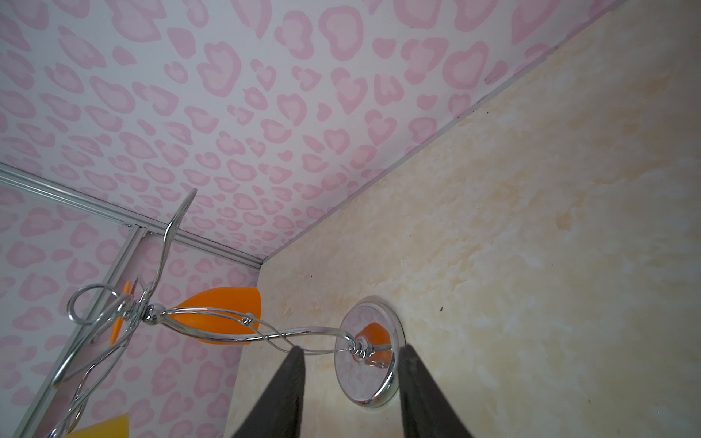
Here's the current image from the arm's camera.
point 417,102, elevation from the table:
6 cm
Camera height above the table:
33 cm
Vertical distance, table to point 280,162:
18 cm
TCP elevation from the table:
26 cm
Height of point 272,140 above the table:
22 cm
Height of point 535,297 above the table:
0 cm
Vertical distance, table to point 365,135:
8 cm
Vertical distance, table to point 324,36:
26 cm
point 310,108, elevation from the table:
21 cm
